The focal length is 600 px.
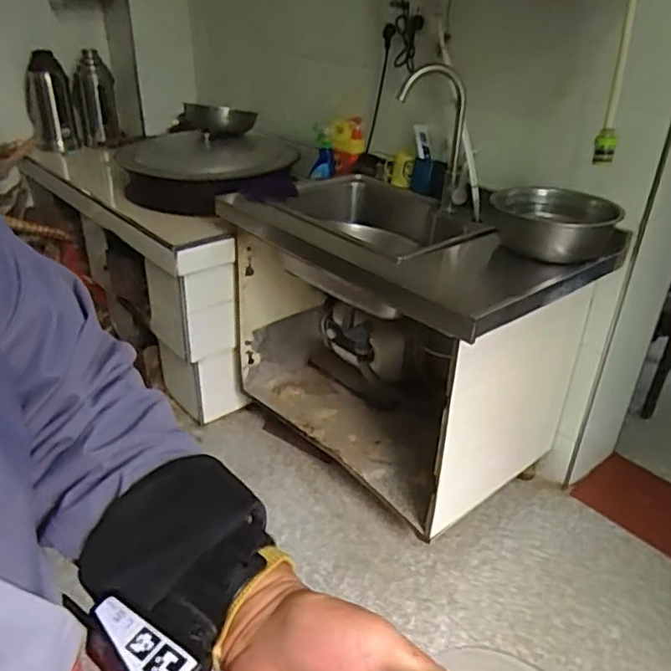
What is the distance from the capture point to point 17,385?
1.036ft

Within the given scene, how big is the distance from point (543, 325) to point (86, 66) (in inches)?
79.34

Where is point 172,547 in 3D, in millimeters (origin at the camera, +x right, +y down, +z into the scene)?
(-84, 109, 312)

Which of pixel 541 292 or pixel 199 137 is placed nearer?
pixel 541 292

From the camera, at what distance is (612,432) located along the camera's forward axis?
1906 millimetres

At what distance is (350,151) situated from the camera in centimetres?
201.6

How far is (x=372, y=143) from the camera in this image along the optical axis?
1.955 meters

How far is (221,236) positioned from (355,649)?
1.549m

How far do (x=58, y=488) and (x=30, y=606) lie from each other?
97mm

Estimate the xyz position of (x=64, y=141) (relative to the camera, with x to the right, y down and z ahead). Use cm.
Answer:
(-111.1, -79.5, 247.9)

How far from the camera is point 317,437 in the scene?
175.5 cm

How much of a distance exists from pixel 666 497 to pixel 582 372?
0.497m

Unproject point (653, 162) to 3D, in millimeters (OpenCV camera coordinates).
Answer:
(778, -423, 1480)

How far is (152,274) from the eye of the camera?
5.787 feet

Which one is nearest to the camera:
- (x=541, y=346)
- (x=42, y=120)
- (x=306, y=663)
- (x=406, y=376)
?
(x=306, y=663)

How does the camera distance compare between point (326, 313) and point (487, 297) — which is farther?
point (326, 313)

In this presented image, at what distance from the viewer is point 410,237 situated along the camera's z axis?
1.756m

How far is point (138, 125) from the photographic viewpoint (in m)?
2.510

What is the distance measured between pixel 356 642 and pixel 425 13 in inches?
61.39

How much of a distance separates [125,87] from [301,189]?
1.109 metres

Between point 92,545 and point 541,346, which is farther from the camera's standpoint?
point 541,346

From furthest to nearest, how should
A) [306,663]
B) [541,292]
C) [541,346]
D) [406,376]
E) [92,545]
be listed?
[406,376] > [541,346] > [541,292] > [92,545] > [306,663]

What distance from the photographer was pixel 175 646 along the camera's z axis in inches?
11.26
